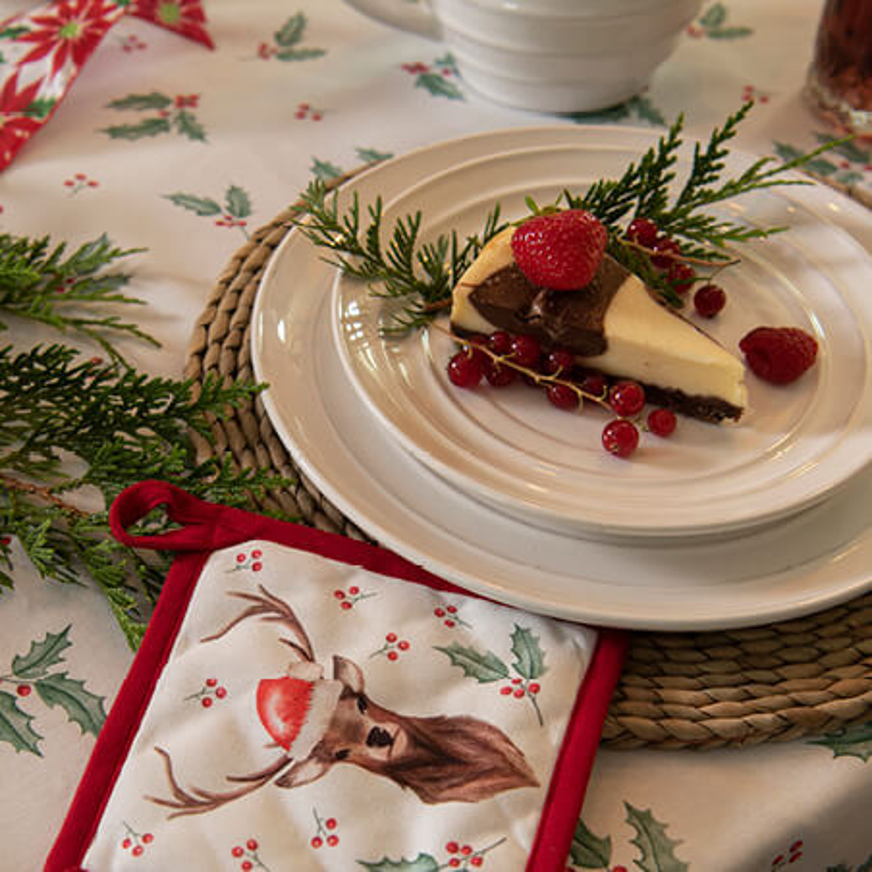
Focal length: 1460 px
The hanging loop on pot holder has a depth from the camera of 18.8 in.
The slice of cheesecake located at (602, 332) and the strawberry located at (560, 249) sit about 1.5 in from each other.
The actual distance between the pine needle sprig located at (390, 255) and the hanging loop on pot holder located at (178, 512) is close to 5.1 in.
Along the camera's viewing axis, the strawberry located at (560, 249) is 20.1 in out.
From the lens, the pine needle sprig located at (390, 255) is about 21.3 in away.
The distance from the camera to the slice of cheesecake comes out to 20.8 in.
